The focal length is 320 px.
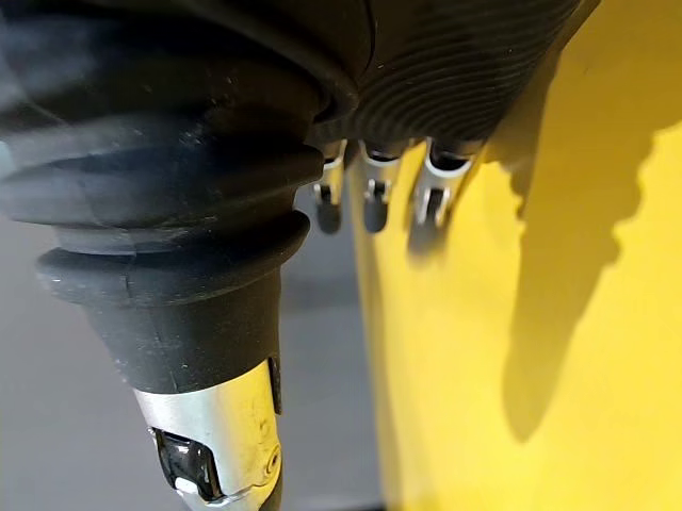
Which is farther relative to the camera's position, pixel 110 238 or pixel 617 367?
pixel 617 367

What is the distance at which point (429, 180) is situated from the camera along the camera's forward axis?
144mm

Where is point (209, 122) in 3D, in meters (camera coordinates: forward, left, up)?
(0.048, 0.018, 0.021)

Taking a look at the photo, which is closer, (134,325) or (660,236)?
(134,325)

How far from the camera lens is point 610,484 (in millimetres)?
110

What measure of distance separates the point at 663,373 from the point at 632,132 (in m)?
0.067

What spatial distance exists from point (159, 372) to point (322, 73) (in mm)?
67

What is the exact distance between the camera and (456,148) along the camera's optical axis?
0.117m

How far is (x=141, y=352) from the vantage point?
66 millimetres

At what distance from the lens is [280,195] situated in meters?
0.063

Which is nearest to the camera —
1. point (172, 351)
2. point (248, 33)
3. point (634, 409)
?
point (248, 33)

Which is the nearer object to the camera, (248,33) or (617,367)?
(248,33)

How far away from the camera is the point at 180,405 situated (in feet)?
0.243

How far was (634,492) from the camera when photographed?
0.100 m

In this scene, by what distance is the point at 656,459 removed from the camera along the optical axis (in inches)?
3.62

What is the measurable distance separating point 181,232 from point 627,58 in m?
0.121

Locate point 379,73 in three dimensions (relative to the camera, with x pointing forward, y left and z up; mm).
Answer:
(76, -11, 46)

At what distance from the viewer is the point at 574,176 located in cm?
10.8

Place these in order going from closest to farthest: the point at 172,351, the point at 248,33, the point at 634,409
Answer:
the point at 248,33 → the point at 172,351 → the point at 634,409

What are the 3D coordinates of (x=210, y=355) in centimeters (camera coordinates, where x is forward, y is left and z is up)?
(6.9, 2.6, -1.9)

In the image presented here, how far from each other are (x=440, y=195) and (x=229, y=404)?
127 mm

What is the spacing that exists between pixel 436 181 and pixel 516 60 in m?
0.067

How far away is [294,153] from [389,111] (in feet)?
0.138
